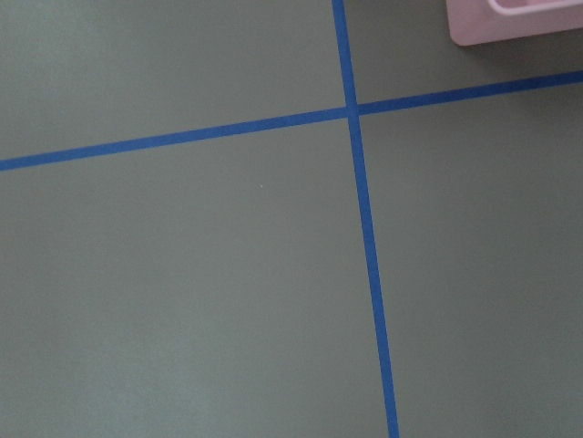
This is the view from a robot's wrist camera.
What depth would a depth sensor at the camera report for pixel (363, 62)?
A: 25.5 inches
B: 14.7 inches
B
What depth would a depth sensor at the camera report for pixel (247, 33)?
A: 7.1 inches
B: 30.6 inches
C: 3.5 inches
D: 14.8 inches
D
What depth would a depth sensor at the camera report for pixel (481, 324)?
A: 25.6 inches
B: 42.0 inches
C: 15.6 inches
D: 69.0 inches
C
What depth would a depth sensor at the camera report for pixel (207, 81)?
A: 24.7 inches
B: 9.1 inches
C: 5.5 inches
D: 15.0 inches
D
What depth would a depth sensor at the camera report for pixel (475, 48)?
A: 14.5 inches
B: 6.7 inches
A
